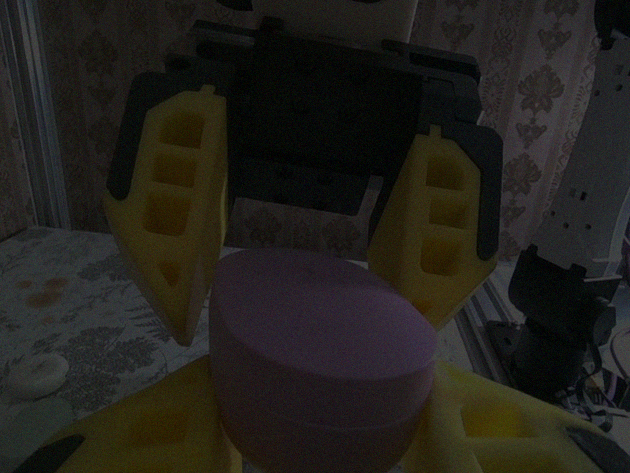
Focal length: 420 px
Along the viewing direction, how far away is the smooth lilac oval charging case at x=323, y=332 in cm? 6.8
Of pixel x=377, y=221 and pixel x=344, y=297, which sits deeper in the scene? pixel x=377, y=221
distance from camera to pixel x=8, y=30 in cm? 64.8
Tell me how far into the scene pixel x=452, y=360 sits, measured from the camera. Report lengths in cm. 48.3
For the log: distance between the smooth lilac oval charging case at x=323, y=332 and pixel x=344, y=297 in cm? 1.4
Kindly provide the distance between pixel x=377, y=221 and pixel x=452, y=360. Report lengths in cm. 38.4
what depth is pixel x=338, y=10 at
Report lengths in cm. 13.2
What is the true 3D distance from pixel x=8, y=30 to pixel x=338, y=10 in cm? 75.1
